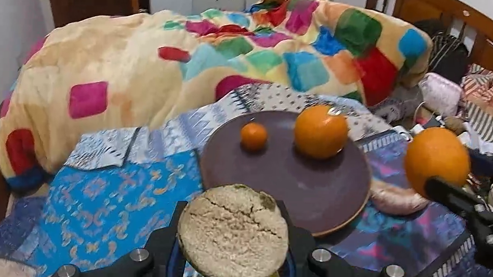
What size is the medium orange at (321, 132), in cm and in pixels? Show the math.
Physical size: about 6.4 cm
Edges: (321, 105), (321, 160)
Size in the image = 160 - 105 = 55 px
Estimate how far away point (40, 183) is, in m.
0.453
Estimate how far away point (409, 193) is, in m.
0.235
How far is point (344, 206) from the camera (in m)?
0.230
